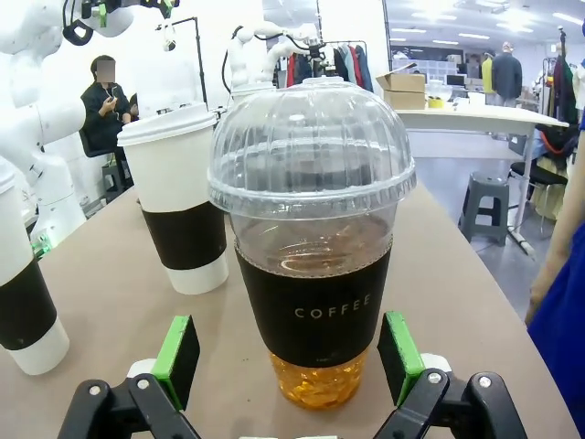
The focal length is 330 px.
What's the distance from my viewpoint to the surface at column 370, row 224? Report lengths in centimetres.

around 12.0 centimetres

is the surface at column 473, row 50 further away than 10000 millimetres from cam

nope

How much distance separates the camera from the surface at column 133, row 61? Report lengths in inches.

around 89.3 inches

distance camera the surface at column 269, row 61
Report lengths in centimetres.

around 235.3 centimetres

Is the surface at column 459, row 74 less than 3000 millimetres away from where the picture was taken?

nope

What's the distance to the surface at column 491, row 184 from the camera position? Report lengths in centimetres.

around 183.6 centimetres

